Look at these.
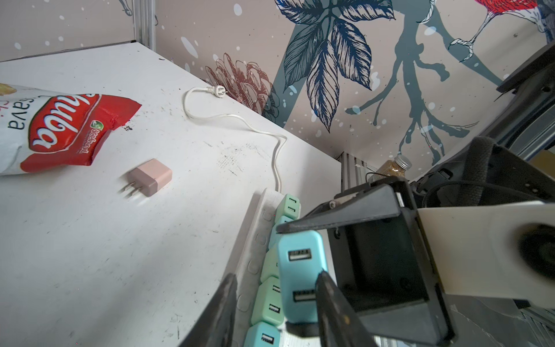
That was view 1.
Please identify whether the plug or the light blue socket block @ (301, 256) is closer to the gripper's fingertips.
light blue socket block
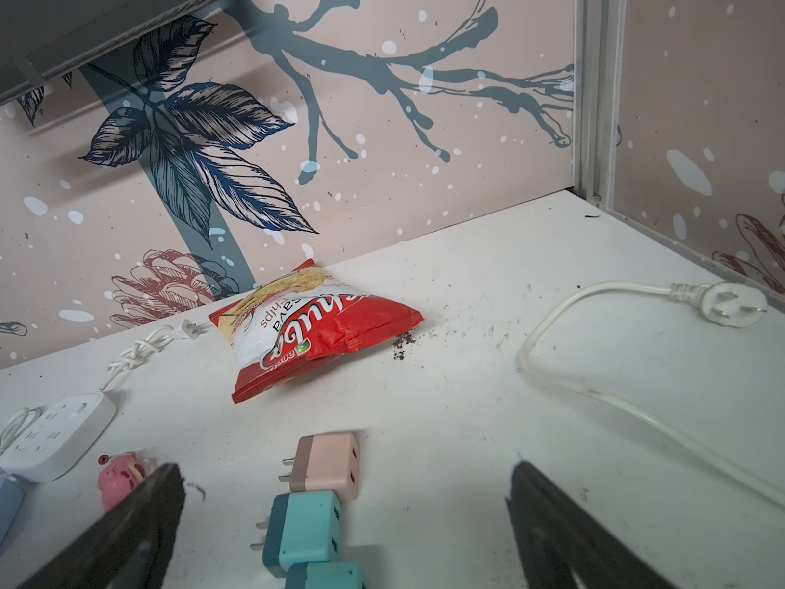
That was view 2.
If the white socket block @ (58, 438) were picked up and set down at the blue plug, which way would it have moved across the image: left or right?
right
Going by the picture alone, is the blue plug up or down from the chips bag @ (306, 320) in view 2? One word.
down
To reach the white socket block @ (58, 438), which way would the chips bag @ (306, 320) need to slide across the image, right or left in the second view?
left
